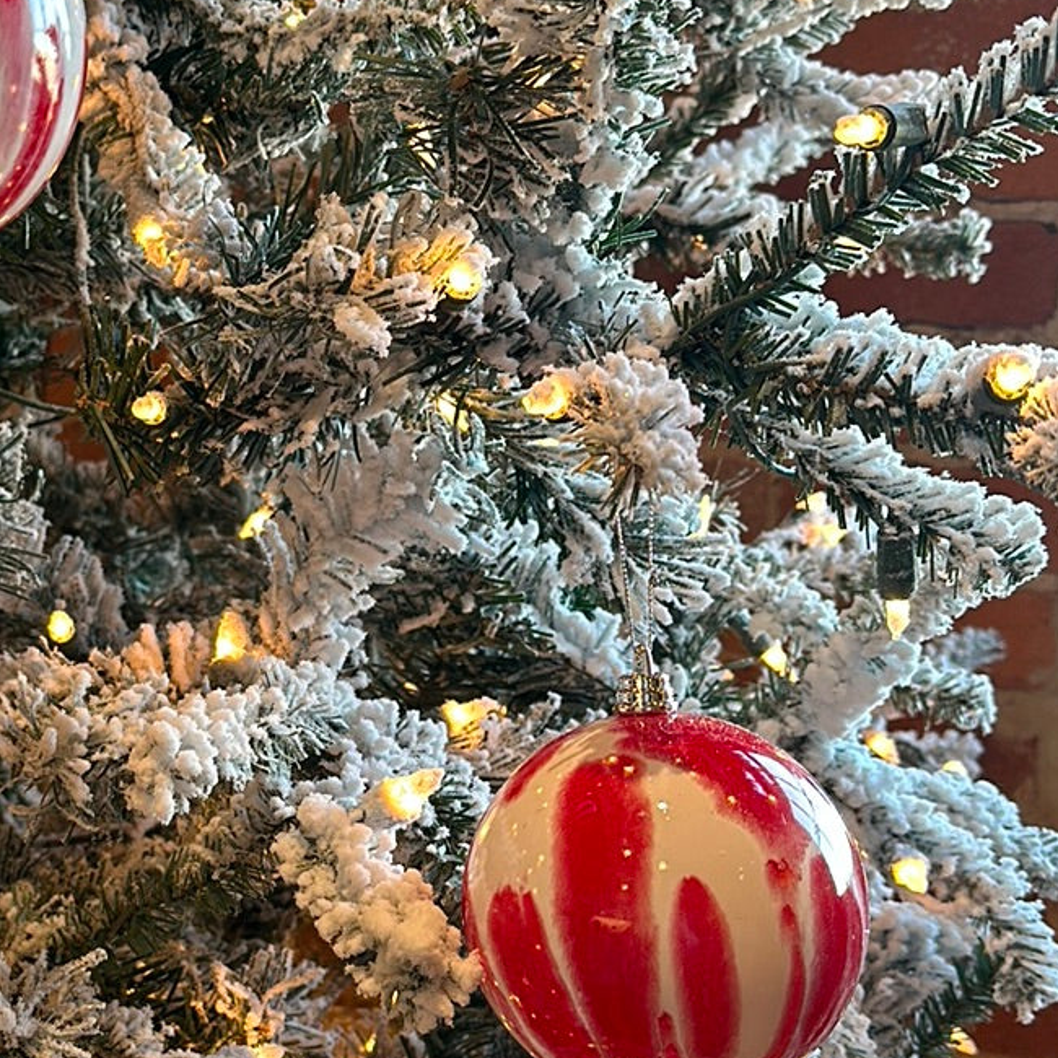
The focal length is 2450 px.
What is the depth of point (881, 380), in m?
0.586
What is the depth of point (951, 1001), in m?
0.772
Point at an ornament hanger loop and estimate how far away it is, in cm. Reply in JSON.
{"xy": [637, 637], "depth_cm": 60.3}
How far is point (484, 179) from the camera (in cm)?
59.7
